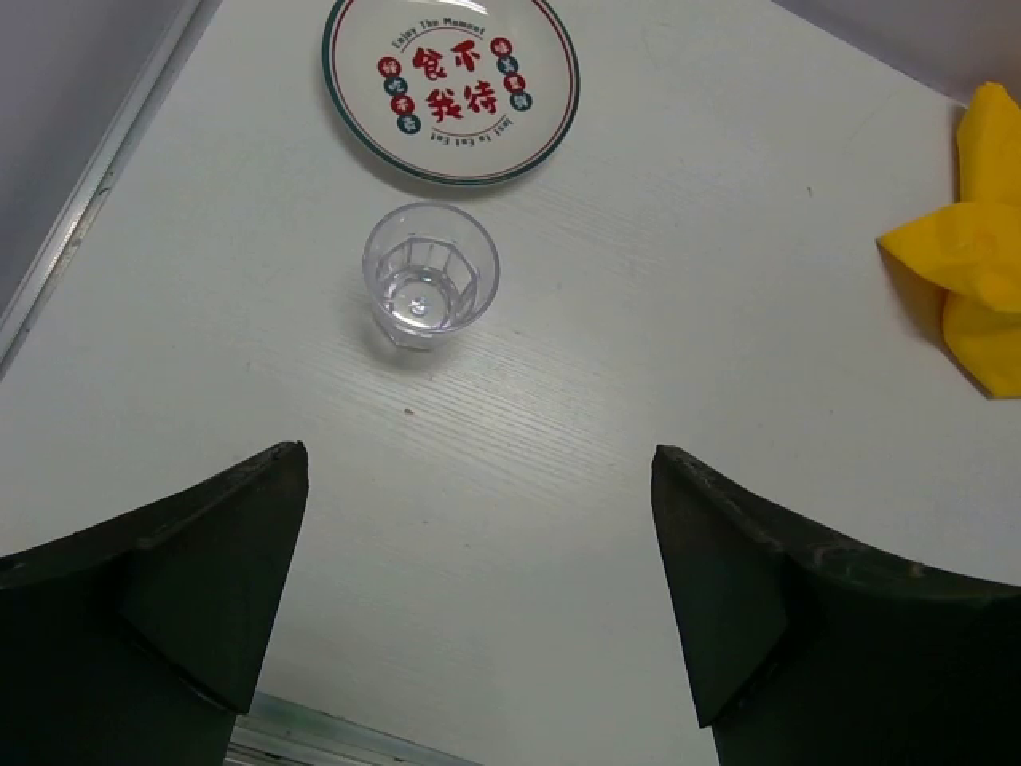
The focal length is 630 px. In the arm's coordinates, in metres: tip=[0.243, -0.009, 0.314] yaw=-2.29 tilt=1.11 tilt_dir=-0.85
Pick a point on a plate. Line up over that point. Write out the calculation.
Plate: pixel (458, 88)
Going straight down, the gripper lands at: (385, 498)
Offset right in the picture ≈ 0.043 m
Offset up in the picture ≈ 0.321 m
Picture right, in the arm's axes = (cos(yaw), sin(yaw)) = (cos(-2.29), sin(-2.29)) = (-0.659, -0.752)
Picture up, in the arm's axes = (-sin(yaw), cos(yaw)) = (0.752, -0.659)
Move = offset right × picture right + offset up × picture up = 0.043 × (-0.659, -0.752) + 0.321 × (0.752, -0.659) = (0.213, -0.244) m
Target = tip + move = (0.243, -0.009) + (0.213, -0.244) = (0.456, -0.253) m
Distance to move = √(0.213² + (-0.244)²) = 0.324 m
Lined up already (within 0.02 m)? 0.324 ≥ 0.02, so no
